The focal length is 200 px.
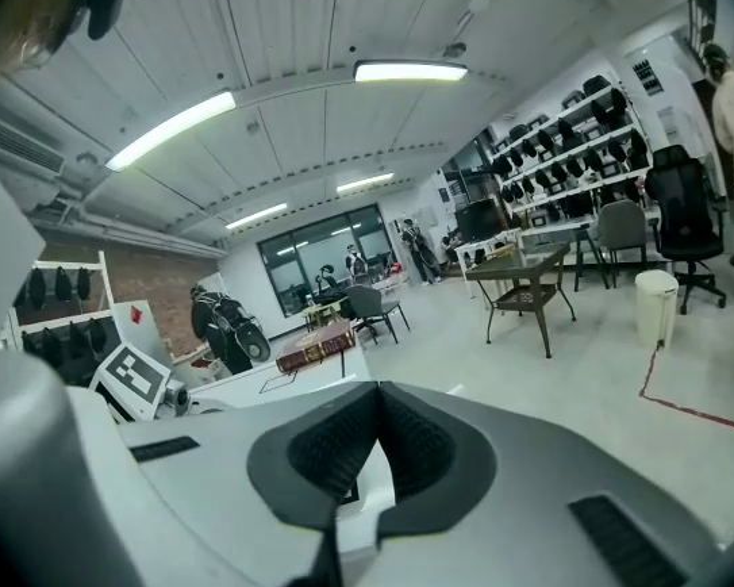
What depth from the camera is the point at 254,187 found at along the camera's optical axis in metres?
3.03

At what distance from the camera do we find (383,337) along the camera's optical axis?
270.3 centimetres

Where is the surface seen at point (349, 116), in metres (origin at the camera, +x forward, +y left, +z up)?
(2.144, 0.273, 2.298)

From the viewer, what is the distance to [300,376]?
1.561ft

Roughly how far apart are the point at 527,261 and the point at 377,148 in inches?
130.33

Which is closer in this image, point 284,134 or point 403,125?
point 284,134

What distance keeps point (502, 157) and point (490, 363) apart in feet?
8.88

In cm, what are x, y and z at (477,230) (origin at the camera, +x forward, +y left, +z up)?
(227.3, -138.8, 78.5)

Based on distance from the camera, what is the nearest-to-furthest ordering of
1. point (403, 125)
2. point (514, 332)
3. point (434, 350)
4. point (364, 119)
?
point (514, 332) < point (434, 350) < point (364, 119) < point (403, 125)

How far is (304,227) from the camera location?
158.66 inches

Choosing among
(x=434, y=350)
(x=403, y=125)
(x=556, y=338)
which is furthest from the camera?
(x=403, y=125)

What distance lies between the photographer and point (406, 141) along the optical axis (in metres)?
3.15

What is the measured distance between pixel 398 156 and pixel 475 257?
2.58 m

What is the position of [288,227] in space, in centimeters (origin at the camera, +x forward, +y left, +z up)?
(402.8, 165.1, 134.8)

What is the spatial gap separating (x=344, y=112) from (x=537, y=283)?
2.80 m

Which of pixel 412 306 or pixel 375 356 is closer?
pixel 375 356

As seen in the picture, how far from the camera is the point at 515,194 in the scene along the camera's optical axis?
7.241ft

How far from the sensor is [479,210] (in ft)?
7.23

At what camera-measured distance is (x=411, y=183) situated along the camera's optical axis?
13.170 feet

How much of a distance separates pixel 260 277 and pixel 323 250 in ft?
4.88

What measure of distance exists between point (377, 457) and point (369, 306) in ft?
6.61

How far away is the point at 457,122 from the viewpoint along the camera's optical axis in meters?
2.76

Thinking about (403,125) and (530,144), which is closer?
(530,144)
